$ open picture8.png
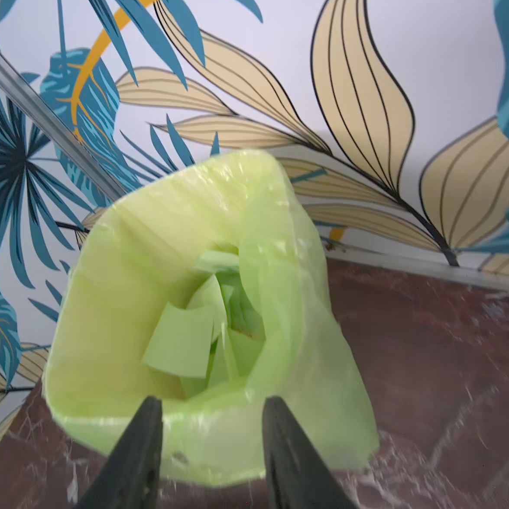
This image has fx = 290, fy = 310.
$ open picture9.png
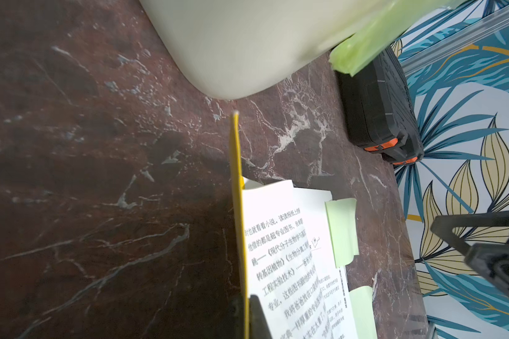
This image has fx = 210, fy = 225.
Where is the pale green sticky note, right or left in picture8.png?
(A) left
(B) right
(A) left

